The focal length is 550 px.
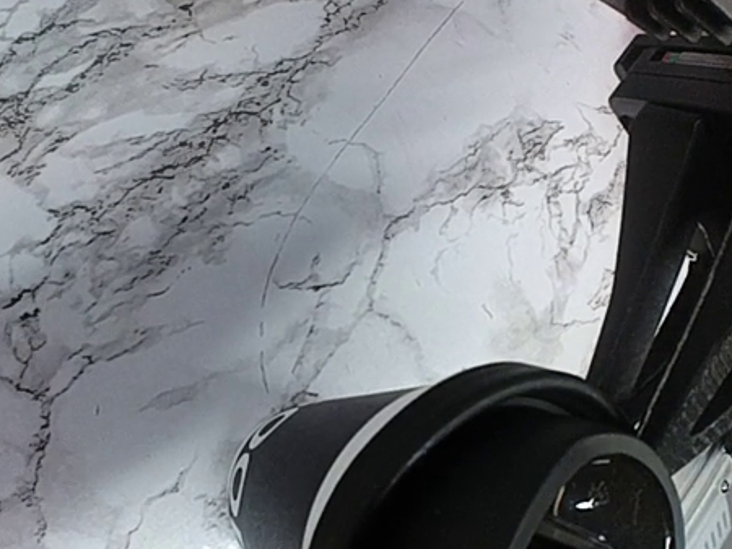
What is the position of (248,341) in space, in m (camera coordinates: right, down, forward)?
(-0.041, 0.023, 0.186)

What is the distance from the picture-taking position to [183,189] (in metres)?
0.182

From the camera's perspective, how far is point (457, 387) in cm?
8.7

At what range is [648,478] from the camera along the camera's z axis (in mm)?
91

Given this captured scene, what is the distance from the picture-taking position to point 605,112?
0.305 meters

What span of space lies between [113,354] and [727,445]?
1.313 feet

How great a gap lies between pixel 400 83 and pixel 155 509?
194 millimetres

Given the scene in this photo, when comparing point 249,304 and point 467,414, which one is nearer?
point 467,414

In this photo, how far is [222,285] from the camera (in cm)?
18.5

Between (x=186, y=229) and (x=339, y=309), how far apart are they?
0.207ft

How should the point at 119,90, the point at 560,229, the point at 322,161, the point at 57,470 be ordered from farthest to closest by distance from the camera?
the point at 560,229 > the point at 322,161 > the point at 119,90 > the point at 57,470

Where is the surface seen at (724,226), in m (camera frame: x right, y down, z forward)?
(0.091, -0.013, 0.120)

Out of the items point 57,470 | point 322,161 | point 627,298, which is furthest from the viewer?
point 322,161

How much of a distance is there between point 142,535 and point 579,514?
139 millimetres

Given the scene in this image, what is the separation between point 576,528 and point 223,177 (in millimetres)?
159

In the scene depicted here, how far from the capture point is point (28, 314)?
15.2 centimetres

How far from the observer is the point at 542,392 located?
9.2 cm

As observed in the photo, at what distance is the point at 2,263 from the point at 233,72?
0.107 metres

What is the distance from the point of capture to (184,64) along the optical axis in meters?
0.187

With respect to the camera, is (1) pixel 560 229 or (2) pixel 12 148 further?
(1) pixel 560 229

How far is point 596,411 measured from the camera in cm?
10.1

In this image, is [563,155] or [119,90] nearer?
[119,90]

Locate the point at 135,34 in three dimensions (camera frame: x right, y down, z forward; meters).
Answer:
(-0.087, -0.088, 0.179)
